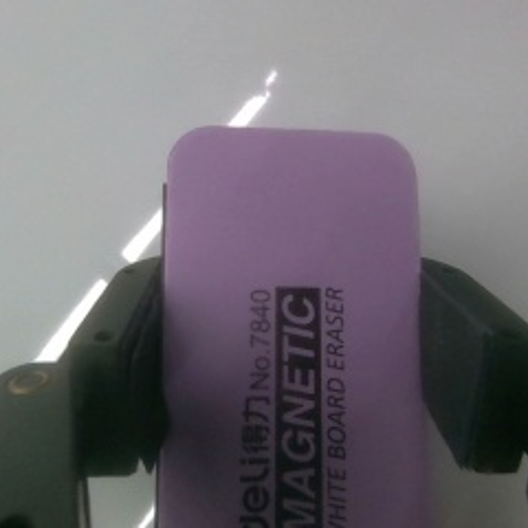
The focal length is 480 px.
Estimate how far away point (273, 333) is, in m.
0.08
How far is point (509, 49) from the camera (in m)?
0.17
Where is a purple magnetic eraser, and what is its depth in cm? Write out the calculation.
Location: (293, 449)
Opposite edges: (163, 327), (416, 327)
Span in the image = 416 - 163 = 253 px
Physical span ≈ 4.4 cm
Distance = focal length * physical span / span in the image = 480 * 4.4 / 253 = 8.3 cm
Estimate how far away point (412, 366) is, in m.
0.08
